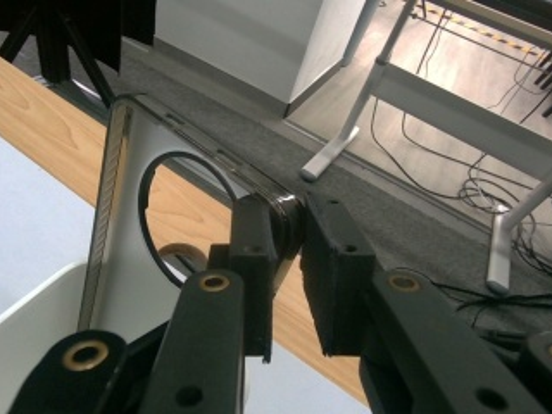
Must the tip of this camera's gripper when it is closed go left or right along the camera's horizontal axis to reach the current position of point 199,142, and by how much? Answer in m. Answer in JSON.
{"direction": "left", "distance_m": 0.026}

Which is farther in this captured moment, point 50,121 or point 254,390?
point 50,121

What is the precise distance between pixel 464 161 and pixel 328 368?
6.267 feet

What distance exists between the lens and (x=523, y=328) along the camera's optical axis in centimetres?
129.4

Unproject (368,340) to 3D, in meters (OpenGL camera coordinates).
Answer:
(0.019, -0.027, -0.078)

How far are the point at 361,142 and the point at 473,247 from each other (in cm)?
64.5

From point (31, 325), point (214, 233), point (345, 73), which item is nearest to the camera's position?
point (31, 325)

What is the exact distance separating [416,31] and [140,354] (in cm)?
319.6

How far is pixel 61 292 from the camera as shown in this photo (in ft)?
0.533

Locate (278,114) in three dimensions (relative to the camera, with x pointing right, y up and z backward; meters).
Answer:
(0.008, 0.421, -1.716)

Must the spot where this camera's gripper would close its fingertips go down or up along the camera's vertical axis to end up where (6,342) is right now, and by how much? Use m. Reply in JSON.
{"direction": "down", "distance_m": 0.050}

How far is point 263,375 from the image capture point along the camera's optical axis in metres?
0.253

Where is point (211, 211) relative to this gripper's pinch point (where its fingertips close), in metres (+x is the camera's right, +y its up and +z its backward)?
(-0.066, 0.002, -0.259)

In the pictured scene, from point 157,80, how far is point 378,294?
1.774 metres

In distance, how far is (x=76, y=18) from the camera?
128.3cm

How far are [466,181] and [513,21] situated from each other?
3.898ft

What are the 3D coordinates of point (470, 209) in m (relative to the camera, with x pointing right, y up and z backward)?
(0.825, -0.011, -1.657)

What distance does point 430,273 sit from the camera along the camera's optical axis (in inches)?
52.49

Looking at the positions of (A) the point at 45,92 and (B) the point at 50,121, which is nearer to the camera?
(B) the point at 50,121

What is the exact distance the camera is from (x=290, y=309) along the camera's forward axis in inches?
12.50

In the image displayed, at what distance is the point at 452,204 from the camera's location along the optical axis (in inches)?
64.91

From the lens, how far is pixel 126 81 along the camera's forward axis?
158.1 centimetres

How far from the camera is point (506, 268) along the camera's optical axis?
55.77 inches

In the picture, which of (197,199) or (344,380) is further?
(197,199)

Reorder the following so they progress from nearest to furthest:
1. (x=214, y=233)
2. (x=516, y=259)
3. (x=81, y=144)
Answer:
1. (x=214, y=233)
2. (x=81, y=144)
3. (x=516, y=259)

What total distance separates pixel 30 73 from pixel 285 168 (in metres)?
1.101

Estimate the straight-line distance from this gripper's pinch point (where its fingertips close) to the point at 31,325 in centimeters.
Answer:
12.6
